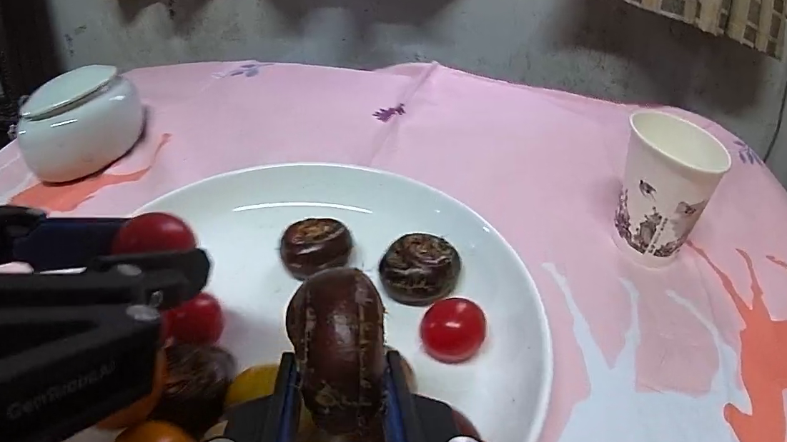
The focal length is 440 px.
Horizontally speaking, is the dark red tomato seen at [454, 328] between the white jar and the left edge of the image? -> no
From the camera's view, which of right or left makes the statement 'the white jar lies to the ___ of the dark brown wrinkled fruit seen at [331, 325]' untrue? -> right
If y increases upward from the bottom of the image, is the y of the dark brown wrinkled fruit seen at [331, 325] minus the y of the white jar positive or negative? -> negative
Which side edge of the image does the dark brown wrinkled fruit seen at [331, 325] manage to be nearer to than the dark red tomato seen at [454, 328], right or left? -> left
When resizing the outline of the dark red tomato seen at [454, 328] to match the white jar, would a scale factor above 1 be an error? -> no
If a gripper is opened to exactly fit the dark red tomato seen at [454, 328] and then used on the white jar, would the opening be too wide or too narrow? -> too narrow
